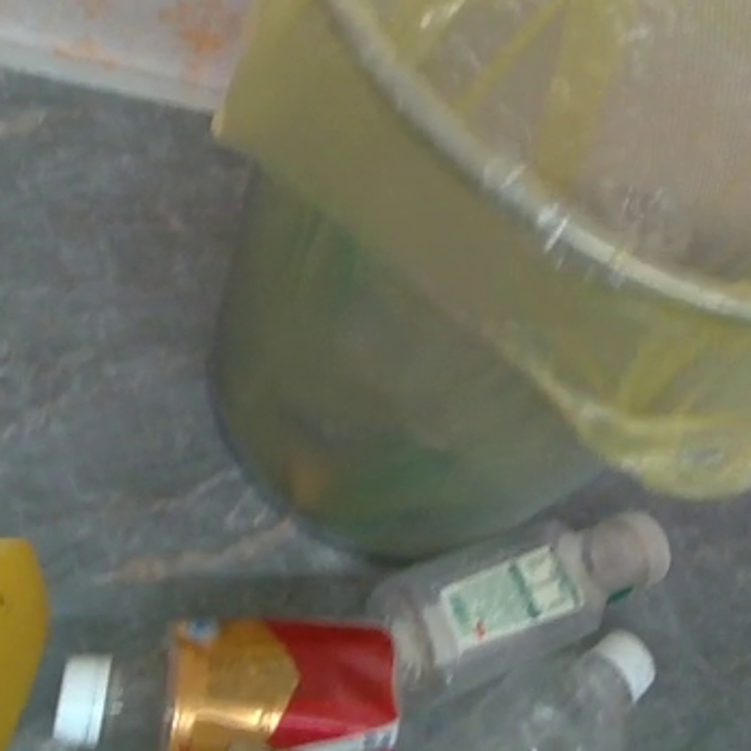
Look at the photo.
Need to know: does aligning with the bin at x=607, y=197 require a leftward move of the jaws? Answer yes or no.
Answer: no
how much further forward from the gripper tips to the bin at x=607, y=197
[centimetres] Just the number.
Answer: 35.0
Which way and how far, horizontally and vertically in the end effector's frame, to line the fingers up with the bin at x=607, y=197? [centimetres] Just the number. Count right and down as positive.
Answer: 8.1, 9.1
